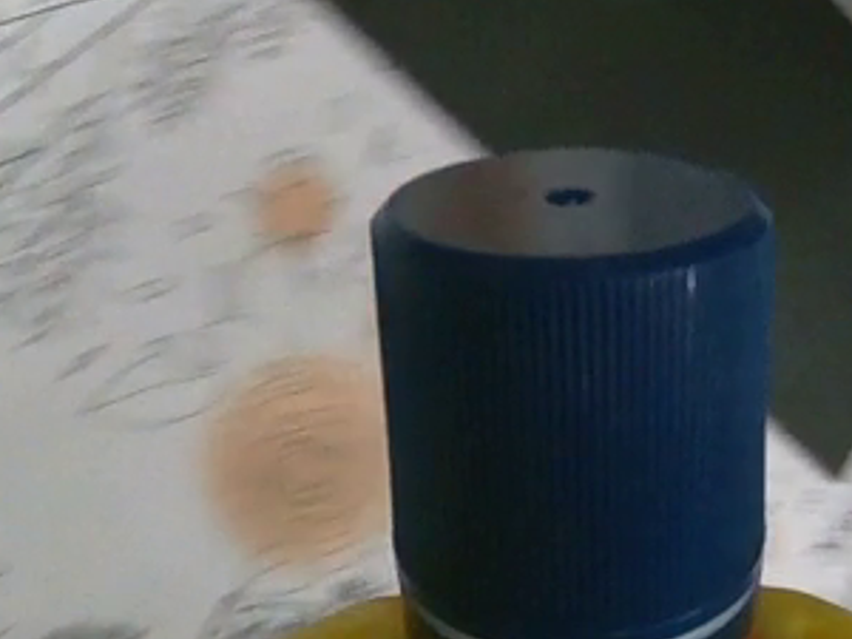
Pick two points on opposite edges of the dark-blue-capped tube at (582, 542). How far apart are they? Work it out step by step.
True size ≈ 2.3 cm
Edges: (396, 542), (762, 542)
Size in the image = 762 − 396 = 366 px
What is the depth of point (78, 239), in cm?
21.6
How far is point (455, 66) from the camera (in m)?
0.255
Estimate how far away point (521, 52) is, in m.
0.262
